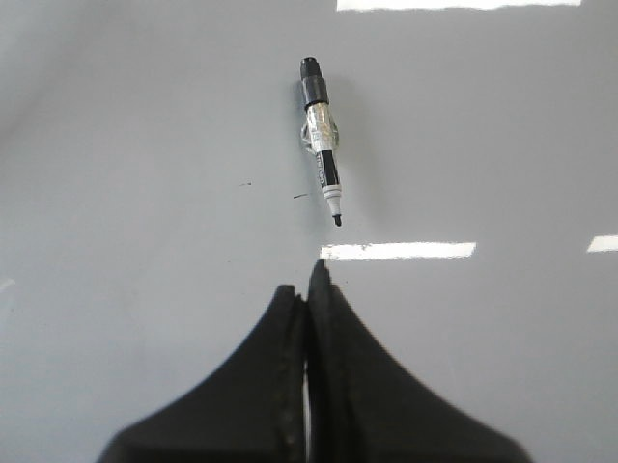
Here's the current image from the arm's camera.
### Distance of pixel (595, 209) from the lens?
38.0 cm.

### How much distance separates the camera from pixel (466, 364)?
35.6 cm.

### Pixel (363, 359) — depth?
7.9 cm.

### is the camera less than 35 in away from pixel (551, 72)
Yes.

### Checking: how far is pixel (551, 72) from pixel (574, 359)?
23.0 cm.

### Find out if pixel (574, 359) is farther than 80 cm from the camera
No.

